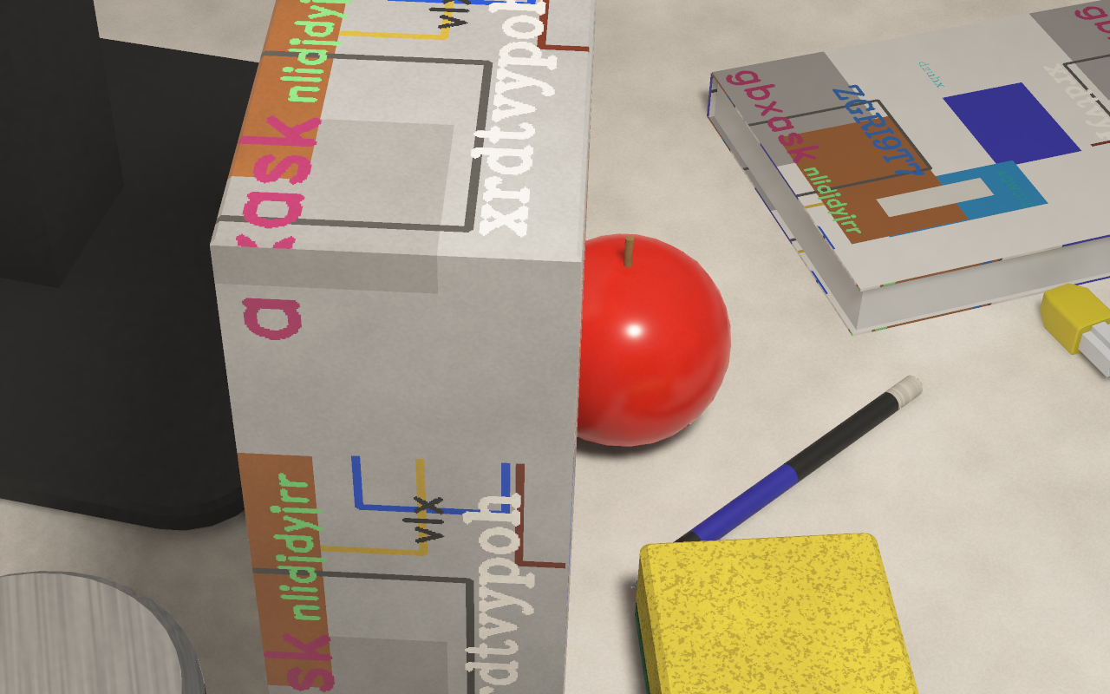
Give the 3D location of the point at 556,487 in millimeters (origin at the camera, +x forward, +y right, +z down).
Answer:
(346, 0, 25)

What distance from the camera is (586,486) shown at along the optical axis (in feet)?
1.885

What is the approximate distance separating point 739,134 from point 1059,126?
113 mm

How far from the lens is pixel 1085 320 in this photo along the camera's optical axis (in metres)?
0.614

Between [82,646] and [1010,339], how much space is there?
0.346m

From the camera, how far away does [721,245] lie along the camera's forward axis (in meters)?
0.657

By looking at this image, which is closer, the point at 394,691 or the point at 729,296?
the point at 394,691

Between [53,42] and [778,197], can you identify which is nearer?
[53,42]

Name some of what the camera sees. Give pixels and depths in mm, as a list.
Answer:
- pen (804, 463): 574 mm

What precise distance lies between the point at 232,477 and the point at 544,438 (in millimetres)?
242

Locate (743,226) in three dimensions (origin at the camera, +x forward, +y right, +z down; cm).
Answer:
(66.5, 6.5, -4.2)

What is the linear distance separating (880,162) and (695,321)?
0.139 meters

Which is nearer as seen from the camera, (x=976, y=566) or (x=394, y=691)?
(x=394, y=691)

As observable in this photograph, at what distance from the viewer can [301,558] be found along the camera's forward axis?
1.190ft

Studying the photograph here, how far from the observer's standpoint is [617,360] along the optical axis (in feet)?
1.792

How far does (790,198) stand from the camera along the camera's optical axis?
0.656 meters

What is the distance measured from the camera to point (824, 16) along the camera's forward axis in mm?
761

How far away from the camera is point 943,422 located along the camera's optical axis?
59.8 cm
